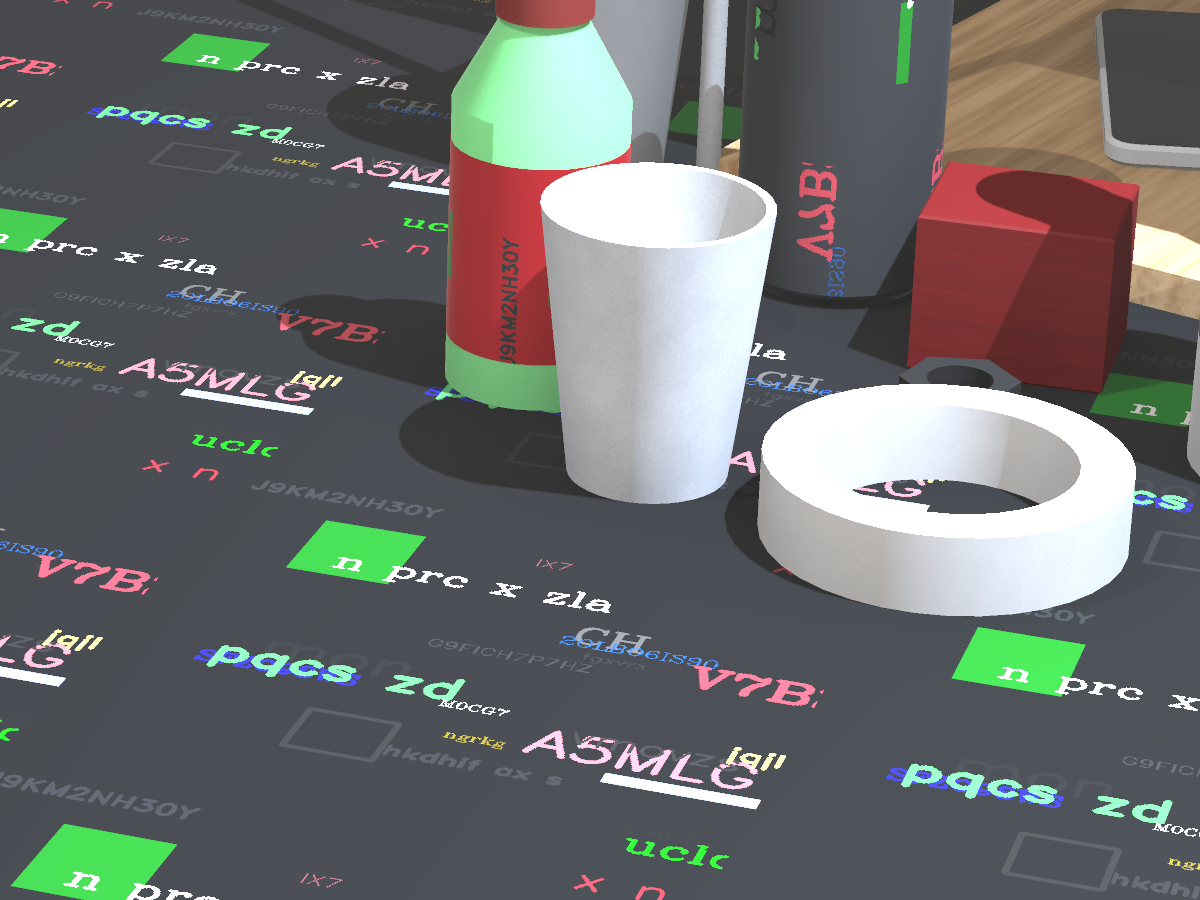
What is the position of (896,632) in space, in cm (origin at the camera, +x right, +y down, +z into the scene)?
(8.2, 5.0, 124.8)

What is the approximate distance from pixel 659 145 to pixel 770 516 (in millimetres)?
292

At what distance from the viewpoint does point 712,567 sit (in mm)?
1282

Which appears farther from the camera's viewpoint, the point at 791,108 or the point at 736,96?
the point at 736,96

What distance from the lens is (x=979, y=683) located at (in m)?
1.222

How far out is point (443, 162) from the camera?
5.153 ft

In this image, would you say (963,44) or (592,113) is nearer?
(592,113)

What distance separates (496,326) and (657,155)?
0.657ft

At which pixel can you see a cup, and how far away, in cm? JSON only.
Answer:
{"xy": [653, 322], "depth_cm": 128.8}

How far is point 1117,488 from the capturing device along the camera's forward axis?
1283 millimetres

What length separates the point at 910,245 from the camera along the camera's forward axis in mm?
1460

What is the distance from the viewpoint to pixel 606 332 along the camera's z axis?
129.3 cm

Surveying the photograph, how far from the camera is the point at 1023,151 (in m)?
1.563

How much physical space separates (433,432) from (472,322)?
0.038m

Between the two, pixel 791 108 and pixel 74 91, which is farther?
pixel 74 91

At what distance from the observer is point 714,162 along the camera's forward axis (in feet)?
5.071

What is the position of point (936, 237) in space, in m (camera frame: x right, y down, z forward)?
(0.104, -0.066, 1.398)

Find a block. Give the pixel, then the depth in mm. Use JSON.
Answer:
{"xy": [1024, 273], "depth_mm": 1395}

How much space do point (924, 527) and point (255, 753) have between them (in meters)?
0.206
